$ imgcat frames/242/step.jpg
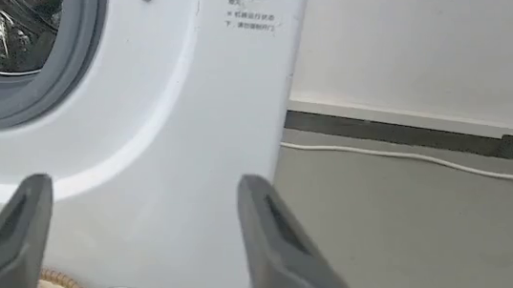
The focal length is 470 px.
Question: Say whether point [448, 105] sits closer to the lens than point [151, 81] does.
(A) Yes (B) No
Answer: (B) No

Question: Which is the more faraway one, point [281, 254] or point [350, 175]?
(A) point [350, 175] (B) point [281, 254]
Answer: (A) point [350, 175]

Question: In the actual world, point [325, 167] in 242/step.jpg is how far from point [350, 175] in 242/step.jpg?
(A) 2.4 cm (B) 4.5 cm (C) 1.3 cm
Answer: (B) 4.5 cm

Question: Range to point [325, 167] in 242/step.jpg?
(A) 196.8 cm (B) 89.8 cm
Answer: (B) 89.8 cm

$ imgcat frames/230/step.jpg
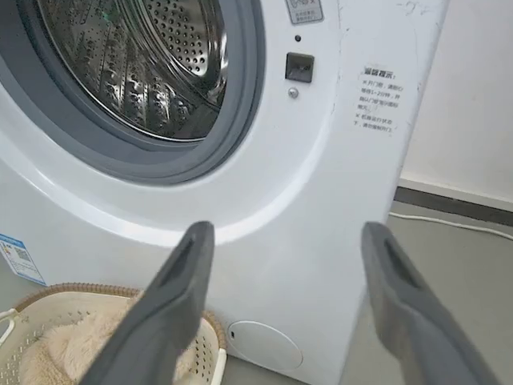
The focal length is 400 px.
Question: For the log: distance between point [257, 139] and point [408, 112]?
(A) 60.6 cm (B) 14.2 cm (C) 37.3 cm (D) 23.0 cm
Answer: (B) 14.2 cm

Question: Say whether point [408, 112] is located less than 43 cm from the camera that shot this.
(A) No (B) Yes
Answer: (B) Yes

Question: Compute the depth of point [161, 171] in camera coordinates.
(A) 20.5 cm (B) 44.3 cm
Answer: (B) 44.3 cm

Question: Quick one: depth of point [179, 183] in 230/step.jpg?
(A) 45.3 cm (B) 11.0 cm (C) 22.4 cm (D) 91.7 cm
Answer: (A) 45.3 cm

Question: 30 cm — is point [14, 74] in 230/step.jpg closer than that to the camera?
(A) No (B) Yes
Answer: (A) No

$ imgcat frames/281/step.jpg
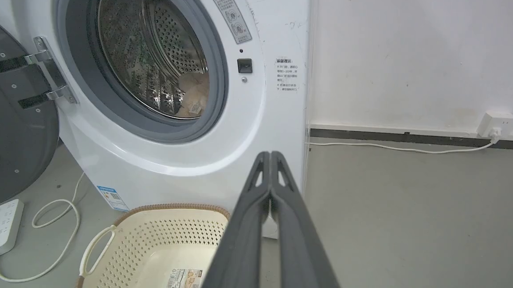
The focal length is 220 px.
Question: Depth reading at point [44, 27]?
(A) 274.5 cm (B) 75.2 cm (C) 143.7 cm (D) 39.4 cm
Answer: (D) 39.4 cm

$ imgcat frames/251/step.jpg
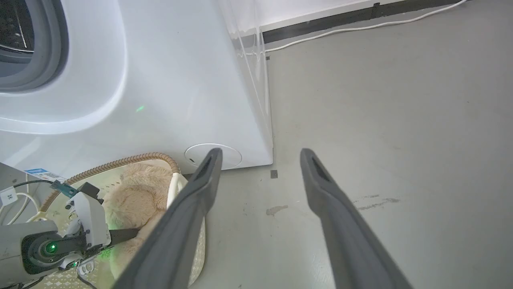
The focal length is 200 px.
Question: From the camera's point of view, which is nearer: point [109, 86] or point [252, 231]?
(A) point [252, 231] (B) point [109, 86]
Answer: (B) point [109, 86]

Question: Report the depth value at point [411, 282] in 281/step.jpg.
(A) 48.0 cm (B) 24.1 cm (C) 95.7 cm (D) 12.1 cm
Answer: (A) 48.0 cm

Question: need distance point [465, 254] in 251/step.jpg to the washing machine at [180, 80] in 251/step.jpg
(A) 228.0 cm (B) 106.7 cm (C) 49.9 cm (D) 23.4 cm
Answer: (C) 49.9 cm

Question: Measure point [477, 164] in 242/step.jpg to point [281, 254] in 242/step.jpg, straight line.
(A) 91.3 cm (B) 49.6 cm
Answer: (A) 91.3 cm

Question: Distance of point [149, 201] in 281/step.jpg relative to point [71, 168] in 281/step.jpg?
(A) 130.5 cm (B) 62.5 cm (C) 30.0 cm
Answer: (B) 62.5 cm

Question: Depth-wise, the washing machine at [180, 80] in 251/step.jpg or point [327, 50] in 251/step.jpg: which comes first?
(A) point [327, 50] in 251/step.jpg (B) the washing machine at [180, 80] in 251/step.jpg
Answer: (B) the washing machine at [180, 80] in 251/step.jpg

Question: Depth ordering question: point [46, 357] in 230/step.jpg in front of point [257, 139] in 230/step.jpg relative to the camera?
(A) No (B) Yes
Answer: (A) No

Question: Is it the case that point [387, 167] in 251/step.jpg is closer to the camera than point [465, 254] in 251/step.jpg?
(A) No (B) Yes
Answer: (A) No

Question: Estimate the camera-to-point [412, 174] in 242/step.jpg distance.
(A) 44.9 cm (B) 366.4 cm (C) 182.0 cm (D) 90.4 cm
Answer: (D) 90.4 cm

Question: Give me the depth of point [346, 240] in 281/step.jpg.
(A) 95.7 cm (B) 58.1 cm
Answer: (B) 58.1 cm

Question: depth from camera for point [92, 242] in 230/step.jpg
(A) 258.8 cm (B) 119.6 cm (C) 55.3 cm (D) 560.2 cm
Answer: (C) 55.3 cm

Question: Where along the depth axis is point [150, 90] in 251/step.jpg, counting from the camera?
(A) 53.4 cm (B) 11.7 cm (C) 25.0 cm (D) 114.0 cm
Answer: (C) 25.0 cm

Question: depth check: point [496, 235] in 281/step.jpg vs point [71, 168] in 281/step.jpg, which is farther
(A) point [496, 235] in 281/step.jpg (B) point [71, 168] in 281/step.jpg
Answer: (B) point [71, 168] in 281/step.jpg

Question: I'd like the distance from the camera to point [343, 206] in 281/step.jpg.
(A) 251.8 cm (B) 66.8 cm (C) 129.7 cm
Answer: (B) 66.8 cm

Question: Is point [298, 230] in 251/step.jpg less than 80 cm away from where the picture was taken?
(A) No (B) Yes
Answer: (B) Yes

